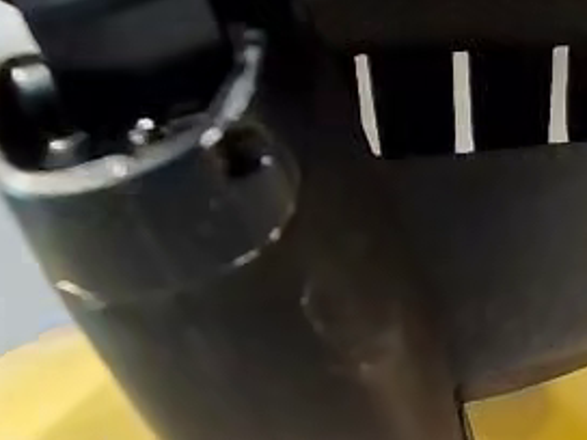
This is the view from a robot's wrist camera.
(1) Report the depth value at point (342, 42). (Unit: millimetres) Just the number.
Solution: 63
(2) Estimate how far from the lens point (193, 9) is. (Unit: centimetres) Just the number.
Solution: 5.8
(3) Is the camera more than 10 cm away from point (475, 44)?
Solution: no
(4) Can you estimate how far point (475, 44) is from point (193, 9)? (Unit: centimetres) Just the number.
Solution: 2.7
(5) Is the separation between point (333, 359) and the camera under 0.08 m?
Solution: yes
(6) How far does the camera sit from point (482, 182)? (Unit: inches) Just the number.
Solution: 2.8
